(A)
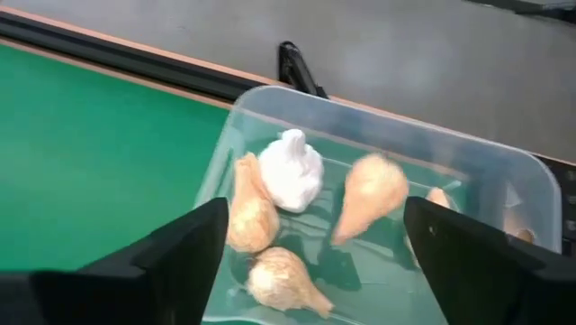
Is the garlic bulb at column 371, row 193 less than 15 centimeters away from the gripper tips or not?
yep
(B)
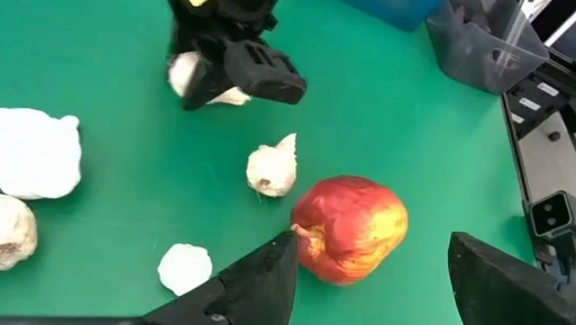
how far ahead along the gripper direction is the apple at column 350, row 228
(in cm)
11.1
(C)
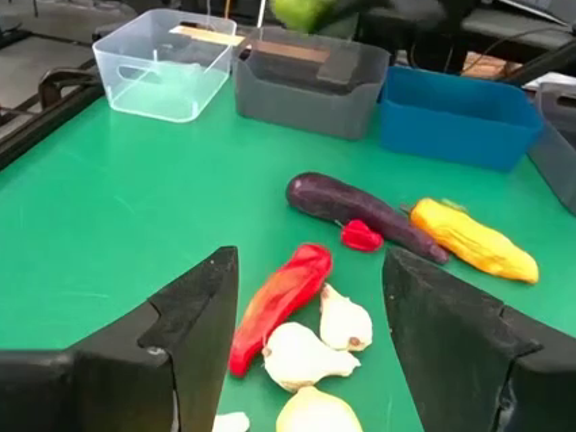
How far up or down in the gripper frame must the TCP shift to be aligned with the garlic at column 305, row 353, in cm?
down 13.9
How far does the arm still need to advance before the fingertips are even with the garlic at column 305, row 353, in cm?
13.7
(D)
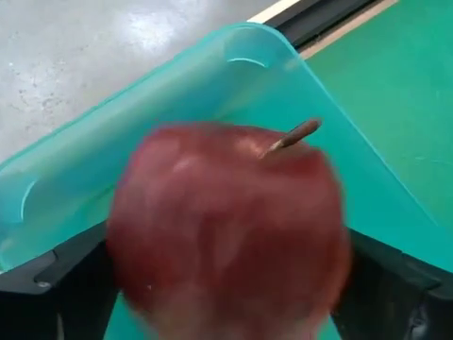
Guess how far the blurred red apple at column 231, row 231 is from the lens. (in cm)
7.3
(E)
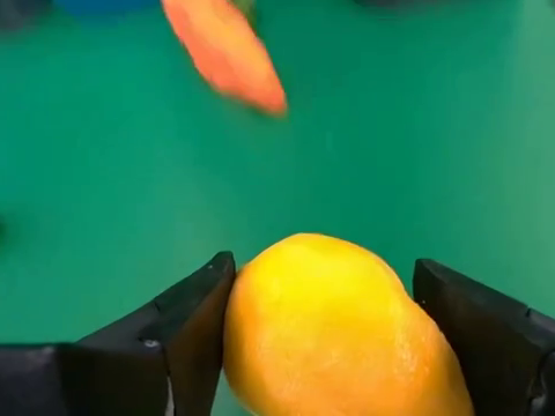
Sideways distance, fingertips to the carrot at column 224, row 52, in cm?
left 4.4
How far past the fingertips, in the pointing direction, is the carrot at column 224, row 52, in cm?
12.0
